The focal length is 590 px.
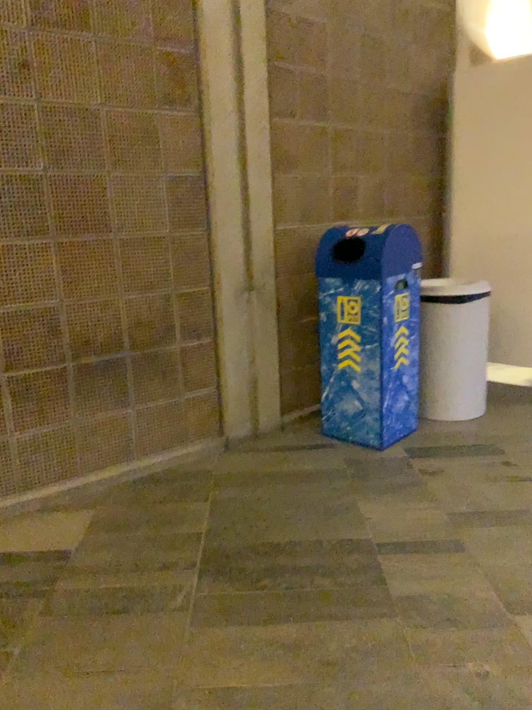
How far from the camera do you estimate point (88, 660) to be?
5.09 ft

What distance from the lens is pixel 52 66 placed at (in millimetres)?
2227

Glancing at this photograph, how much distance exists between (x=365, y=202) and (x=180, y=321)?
4.70 ft

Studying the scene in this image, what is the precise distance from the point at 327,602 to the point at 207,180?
6.02 feet

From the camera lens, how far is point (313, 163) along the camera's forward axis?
3.12m

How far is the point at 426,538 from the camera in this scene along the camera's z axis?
80.6 inches

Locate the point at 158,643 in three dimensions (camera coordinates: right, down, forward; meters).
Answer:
(-0.29, 0.80, 1.60)

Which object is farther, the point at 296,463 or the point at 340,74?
the point at 340,74

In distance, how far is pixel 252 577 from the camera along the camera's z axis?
187cm

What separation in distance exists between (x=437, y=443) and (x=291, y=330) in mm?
935

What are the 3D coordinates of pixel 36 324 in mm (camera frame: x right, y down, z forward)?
(-903, -89, 2334)

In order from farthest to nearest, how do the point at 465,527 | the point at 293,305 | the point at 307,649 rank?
the point at 293,305, the point at 465,527, the point at 307,649

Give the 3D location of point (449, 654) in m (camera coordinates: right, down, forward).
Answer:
(0.47, 0.79, 1.52)

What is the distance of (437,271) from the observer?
13.3 ft

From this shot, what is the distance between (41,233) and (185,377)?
90 centimetres

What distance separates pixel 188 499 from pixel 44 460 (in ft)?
2.04

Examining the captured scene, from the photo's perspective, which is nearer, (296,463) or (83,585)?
(83,585)

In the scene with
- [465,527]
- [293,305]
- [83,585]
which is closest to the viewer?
[83,585]

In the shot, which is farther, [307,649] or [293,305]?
[293,305]

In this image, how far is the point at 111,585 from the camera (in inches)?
73.4

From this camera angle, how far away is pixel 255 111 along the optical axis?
2762 mm

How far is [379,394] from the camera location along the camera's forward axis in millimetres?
2824

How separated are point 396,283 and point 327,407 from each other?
72cm
